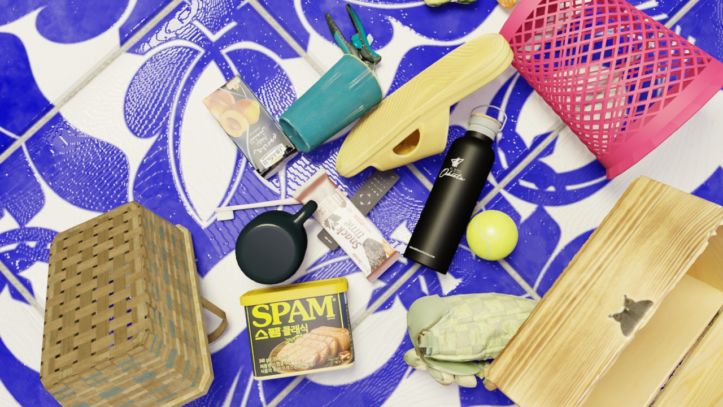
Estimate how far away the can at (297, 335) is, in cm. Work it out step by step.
Opposite edges: (248, 336), (349, 322)
Actual span across the line of sight ≈ 13.1 cm
Span in the image = √((349 − 248)² + (336 − 322)²) = 102 px
Focal length ≈ 520 px
Depth = focal length × actual span ÷ span in the image = 520 × 13.1 ÷ 102 = 66.8 cm
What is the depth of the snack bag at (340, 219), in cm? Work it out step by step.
Opposite edges: (306, 181), (386, 270)
Actual span across the line of sight ≈ 15.7 cm
Span in the image = √((386 − 306)² + (270 − 181)²) = 120 px
Depth = focal length × actual span ÷ span in the image = 520 × 15.7 ÷ 120 = 68.0 cm
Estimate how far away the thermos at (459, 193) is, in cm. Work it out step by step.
Opposite edges: (489, 116), (424, 265)
Actual span across the line of sight ≈ 21.5 cm
Span in the image = √((489 − 424)² + (265 − 116)²) = 163 px
Depth = focal length × actual span ÷ span in the image = 520 × 21.5 ÷ 163 = 68.6 cm
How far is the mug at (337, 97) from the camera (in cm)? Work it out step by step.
Opposite edges: (293, 144), (372, 70)
Actual span across the line of sight ≈ 13.9 cm
Span in the image = √((372 − 293)² + (144 − 70)²) = 108 px
Depth = focal length × actual span ÷ span in the image = 520 × 13.9 ÷ 108 = 66.9 cm
